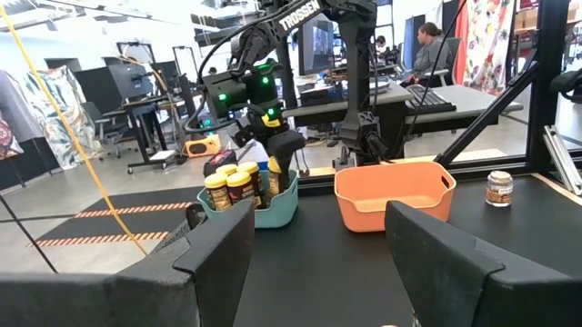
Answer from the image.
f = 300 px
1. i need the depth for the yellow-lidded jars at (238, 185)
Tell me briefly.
About 0.60 m.
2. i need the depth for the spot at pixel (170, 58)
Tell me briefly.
About 4.84 m.
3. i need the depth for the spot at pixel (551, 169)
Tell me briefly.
About 0.63 m.
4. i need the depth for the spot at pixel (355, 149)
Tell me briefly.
About 0.69 m.
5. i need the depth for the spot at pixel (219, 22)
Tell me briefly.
About 5.06 m.
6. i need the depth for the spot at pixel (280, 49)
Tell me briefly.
About 1.07 m.
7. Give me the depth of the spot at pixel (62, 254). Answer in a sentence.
It's about 2.35 m away.
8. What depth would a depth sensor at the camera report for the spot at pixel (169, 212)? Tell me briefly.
Around 2.78 m.
